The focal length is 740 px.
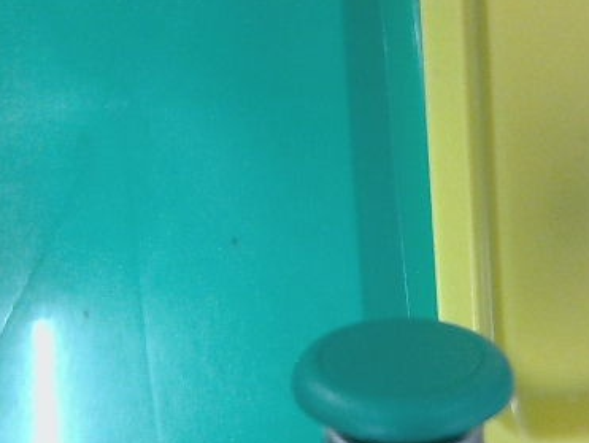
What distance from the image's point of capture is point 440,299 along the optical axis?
260 millimetres

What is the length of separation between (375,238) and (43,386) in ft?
0.472

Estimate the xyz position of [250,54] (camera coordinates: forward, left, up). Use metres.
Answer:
(0.291, 0.017, 0.064)

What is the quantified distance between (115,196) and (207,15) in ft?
0.256

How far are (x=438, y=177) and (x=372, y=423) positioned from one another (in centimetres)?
15.8

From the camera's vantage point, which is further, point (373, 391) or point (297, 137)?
point (297, 137)

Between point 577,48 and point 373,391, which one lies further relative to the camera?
point 577,48

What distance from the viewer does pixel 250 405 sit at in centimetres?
29.2

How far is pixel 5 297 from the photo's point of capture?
0.975ft

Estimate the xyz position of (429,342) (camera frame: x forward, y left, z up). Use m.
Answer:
(0.133, -0.025, -0.022)

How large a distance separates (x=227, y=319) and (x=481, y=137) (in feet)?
0.398

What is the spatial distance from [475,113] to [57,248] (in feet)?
0.553

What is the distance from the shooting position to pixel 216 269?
29.2 centimetres

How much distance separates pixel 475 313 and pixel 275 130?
0.341 ft

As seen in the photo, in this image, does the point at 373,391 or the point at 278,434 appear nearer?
the point at 373,391

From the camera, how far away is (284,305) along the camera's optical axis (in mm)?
291

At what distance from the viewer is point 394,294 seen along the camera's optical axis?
11.35 inches

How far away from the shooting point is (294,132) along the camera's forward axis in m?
0.291

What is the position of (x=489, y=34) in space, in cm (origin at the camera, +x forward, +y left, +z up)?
(28.5, -7.5, 7.2)

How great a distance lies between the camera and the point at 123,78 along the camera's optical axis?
0.294 meters

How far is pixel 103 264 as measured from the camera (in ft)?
0.968
